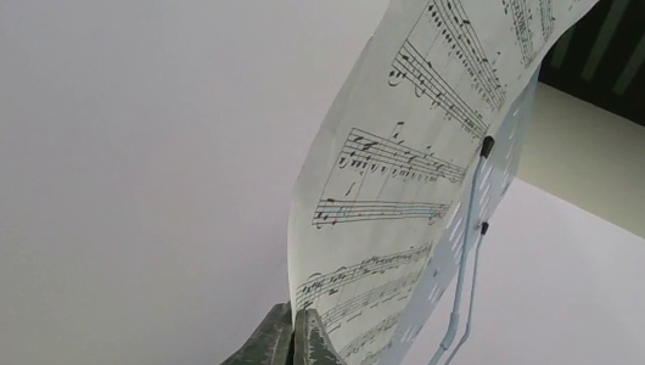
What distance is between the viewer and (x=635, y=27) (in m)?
2.559

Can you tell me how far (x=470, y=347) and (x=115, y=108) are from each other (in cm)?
71.6

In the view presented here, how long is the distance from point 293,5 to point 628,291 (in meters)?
0.765

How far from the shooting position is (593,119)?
2885 millimetres

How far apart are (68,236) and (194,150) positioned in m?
0.208

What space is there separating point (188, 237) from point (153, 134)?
0.217 metres

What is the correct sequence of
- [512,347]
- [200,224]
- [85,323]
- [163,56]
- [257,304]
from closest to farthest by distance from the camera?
1. [163,56]
2. [85,323]
3. [200,224]
4. [512,347]
5. [257,304]

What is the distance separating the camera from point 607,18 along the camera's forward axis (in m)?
2.608

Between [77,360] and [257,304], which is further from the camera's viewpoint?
[257,304]

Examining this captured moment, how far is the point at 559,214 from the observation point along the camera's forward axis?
101.2cm

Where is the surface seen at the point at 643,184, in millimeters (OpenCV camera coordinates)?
(1606, 10, 2622)

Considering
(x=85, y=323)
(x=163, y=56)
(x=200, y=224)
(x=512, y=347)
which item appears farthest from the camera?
(x=512, y=347)

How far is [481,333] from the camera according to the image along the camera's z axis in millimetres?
940

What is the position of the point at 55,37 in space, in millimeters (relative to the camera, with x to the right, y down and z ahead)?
(-254, -137, 509)

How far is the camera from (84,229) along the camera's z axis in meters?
0.644

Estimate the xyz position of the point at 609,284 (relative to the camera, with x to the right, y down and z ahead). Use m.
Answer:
(0.525, 0.186, 0.945)

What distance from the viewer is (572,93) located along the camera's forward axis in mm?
3023

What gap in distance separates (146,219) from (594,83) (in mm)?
2853

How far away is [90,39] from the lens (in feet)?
1.770

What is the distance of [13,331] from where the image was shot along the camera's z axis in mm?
618

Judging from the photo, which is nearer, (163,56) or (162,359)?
(163,56)

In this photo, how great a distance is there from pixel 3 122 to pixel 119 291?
1.076 feet

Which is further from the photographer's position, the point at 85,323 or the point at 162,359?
the point at 162,359
